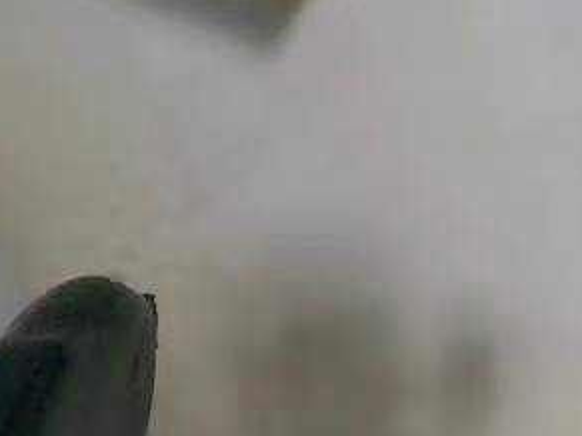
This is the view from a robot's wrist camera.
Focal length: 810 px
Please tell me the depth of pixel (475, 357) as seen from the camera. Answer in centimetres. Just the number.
35.4
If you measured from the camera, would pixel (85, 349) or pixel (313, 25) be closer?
pixel (85, 349)
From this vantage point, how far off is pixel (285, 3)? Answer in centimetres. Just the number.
29.0
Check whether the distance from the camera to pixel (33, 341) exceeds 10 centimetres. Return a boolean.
False
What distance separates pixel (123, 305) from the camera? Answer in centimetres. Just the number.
9.3
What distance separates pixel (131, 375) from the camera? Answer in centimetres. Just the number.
9.4
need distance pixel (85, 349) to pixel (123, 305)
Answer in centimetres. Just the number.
1.3
